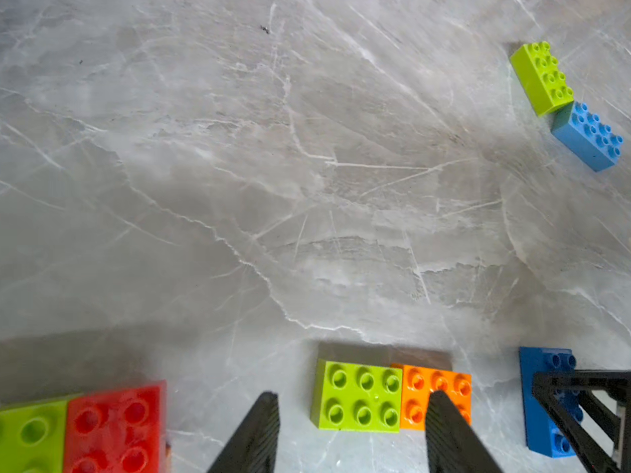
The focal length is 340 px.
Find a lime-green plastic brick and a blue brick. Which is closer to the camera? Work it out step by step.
Lime-green plastic brick: at (355, 403), depth ~ 18.6 cm
Blue brick: at (580, 130), depth ~ 31.7 cm
Compare the depths: 18.6 < 31.7
Closer to the camera: lime-green plastic brick
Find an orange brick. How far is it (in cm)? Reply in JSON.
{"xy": [426, 380], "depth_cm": 20.3}
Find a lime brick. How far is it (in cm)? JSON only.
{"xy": [8, 445], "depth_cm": 12.2}
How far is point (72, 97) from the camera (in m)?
0.19
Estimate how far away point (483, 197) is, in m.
0.28
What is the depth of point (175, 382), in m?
0.18
